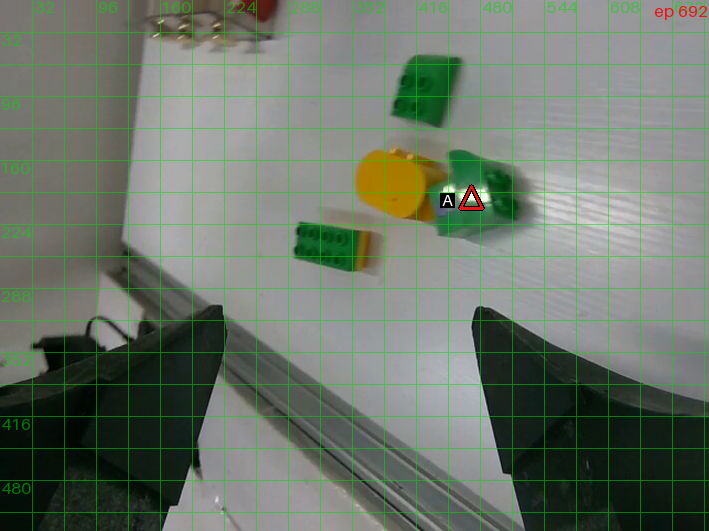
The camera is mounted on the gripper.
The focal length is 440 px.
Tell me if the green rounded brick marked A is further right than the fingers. yes
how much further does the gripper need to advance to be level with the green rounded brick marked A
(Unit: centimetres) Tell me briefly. 10.8 centimeters along the approach axis.
